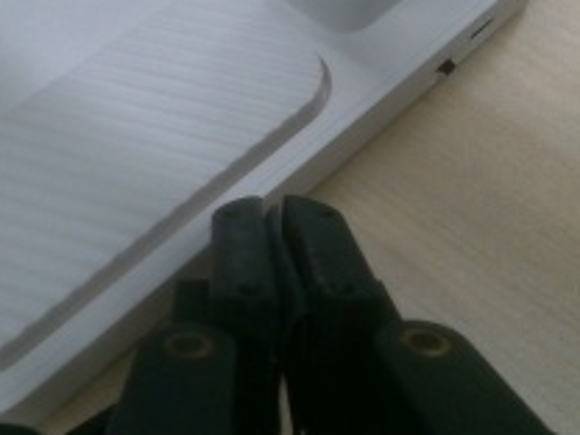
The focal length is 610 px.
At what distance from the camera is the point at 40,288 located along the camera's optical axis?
0.096 meters

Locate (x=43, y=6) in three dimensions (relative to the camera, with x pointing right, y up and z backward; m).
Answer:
(-0.056, 0.047, -0.130)

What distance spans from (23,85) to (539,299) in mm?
111

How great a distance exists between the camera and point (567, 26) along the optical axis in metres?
0.153

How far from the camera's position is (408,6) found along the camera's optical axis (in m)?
0.128

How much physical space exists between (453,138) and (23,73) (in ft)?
0.304

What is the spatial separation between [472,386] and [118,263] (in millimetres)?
60

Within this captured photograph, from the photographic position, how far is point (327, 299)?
72 mm

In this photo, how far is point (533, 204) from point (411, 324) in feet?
0.223

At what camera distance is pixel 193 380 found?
62 millimetres

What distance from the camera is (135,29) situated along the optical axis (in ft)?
0.417

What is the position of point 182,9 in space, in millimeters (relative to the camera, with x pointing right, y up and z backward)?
(-24, 45, -130)

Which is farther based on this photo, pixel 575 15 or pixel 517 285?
pixel 575 15

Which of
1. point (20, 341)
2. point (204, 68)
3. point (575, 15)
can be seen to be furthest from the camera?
point (575, 15)

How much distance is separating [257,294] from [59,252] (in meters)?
0.044

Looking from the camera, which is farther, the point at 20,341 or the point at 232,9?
the point at 232,9

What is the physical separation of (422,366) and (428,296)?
0.055 meters

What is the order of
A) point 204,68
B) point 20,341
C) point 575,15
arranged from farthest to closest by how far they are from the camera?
point 575,15 > point 204,68 > point 20,341

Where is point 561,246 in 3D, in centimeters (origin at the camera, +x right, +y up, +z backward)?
(5.3, -0.6, -12.7)

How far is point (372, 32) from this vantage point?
12.5cm

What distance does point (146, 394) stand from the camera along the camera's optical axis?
0.060 meters

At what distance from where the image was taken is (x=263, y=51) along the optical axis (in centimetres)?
12.1

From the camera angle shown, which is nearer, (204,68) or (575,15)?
(204,68)
